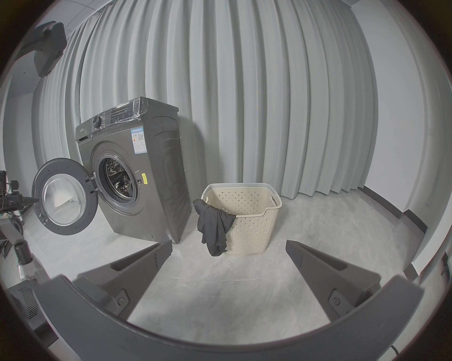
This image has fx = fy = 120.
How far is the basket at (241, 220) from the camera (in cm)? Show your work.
True span ~ 42.0 cm
Edge pixels: (241, 183), (242, 254)
Span in the image = sqrt((242 - 241)**2 + (254 - 183)**2) = 71 px
Distance = focal length * true span / span in the image = 120 * 42.0 / 71 = 71.0 cm
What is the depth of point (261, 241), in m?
0.598
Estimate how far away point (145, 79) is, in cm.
73.4
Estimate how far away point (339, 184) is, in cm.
108.6
